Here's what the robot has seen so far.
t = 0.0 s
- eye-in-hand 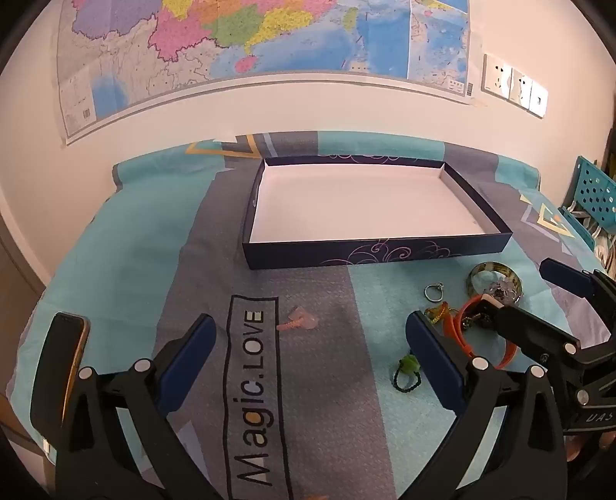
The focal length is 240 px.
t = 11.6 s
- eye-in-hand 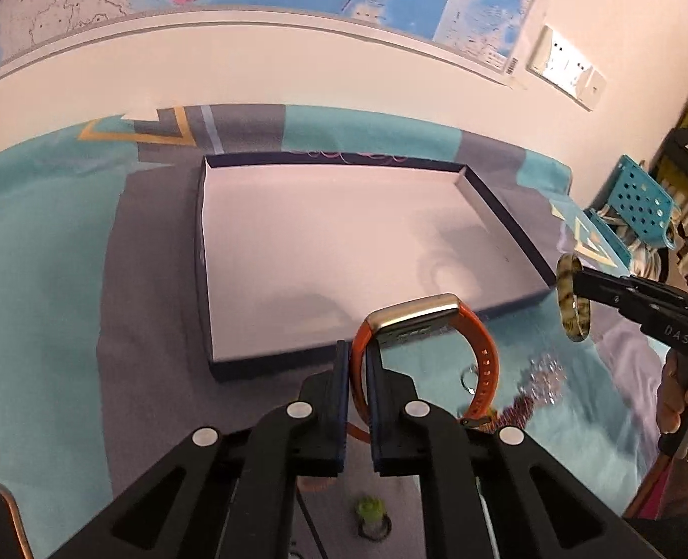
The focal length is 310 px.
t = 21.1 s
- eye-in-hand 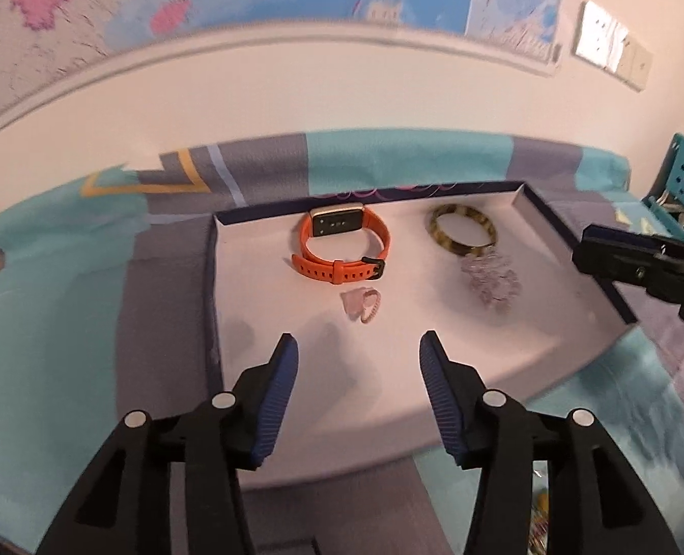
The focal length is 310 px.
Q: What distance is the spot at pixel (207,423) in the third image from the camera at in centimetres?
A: 6.9
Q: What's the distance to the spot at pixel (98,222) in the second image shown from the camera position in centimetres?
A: 19.7
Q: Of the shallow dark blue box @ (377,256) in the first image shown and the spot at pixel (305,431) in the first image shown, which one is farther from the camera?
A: shallow dark blue box @ (377,256) in the first image shown
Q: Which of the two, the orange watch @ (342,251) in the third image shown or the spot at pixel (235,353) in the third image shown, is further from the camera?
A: orange watch @ (342,251) in the third image shown
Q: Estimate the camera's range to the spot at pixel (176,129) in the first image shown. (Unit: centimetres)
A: 35.4
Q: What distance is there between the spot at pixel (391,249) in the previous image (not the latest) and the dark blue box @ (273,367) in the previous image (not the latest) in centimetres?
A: 14.3
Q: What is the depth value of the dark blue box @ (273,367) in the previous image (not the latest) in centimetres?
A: 15.8
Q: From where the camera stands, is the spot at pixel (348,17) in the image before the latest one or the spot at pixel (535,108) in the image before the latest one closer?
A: spot at pixel (348,17) in the image before the latest one
